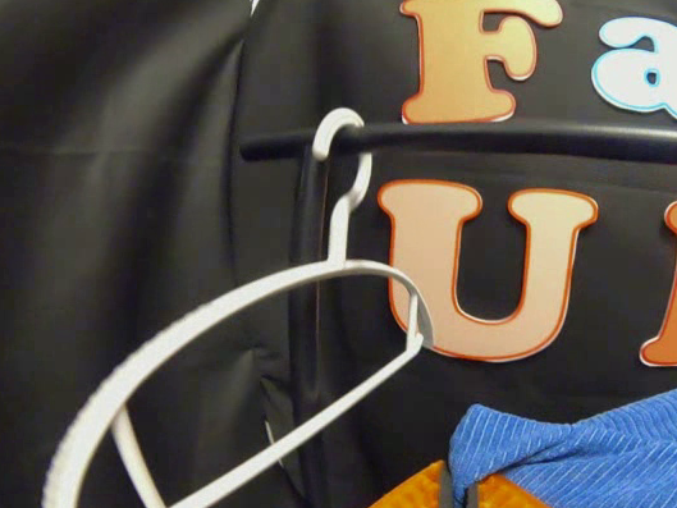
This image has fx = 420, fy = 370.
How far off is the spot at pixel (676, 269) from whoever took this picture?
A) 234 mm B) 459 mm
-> B)
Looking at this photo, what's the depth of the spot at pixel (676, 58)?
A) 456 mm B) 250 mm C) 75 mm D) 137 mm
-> A)
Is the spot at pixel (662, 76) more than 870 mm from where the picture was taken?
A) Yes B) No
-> B)
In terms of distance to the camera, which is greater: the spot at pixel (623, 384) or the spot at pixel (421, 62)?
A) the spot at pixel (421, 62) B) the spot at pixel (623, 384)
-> A)
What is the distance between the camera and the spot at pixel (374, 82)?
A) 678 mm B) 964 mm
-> A)
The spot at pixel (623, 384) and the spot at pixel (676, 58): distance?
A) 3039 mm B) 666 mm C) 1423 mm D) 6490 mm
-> B)
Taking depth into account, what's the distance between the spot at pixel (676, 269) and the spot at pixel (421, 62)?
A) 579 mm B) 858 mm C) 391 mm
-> A)
